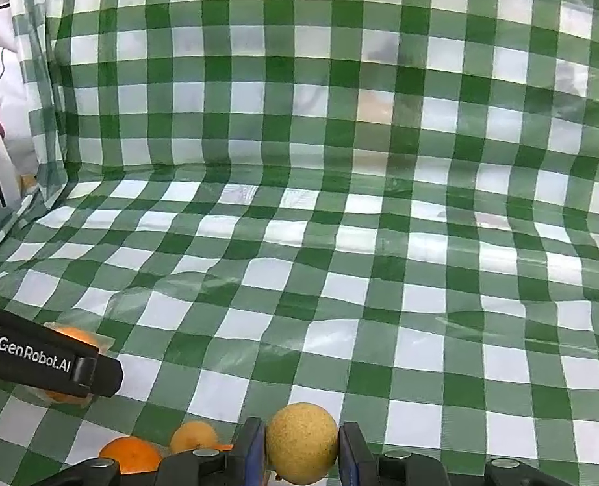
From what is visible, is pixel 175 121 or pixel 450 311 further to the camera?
pixel 175 121

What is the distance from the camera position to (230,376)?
0.977 ft

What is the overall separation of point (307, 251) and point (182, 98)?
0.690 ft

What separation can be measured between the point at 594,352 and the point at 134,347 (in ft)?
1.09

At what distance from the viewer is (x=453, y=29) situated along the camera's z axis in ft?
1.29

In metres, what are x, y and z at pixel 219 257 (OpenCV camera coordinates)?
(-0.066, 0.012, 0.397)

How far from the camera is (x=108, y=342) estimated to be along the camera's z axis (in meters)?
0.31

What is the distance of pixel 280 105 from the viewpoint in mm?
457

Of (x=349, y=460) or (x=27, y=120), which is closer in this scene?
(x=349, y=460)

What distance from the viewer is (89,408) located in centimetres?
27.3

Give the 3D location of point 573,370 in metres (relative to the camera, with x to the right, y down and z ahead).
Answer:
(0.191, 0.083, 0.291)

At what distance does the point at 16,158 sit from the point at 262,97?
0.26 meters

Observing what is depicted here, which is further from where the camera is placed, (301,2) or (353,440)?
(301,2)

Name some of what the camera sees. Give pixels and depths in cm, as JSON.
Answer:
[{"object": "round yellow-brown fruit", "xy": [303, 445], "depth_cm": 12.5}]

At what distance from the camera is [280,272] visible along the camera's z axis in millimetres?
377

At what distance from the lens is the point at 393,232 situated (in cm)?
41.0

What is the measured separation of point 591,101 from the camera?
0.39 meters

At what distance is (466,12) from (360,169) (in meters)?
0.18
